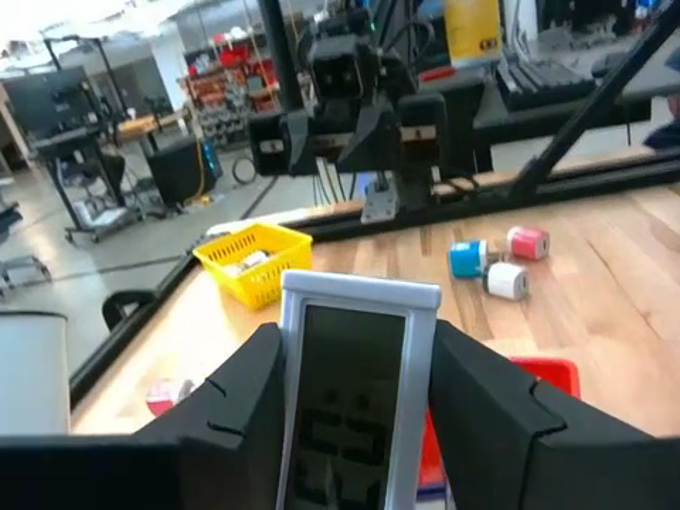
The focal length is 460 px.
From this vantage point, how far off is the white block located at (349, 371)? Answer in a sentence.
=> The camera is 9.3 centimeters from the white block located at (349, 371).
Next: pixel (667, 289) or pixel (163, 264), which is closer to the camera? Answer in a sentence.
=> Pixel (667, 289) is the nearer one.
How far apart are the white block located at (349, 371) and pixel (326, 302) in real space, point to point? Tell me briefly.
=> About 1.5 centimeters, straight-line.
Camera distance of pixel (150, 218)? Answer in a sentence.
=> I'd say 441.8 centimeters.
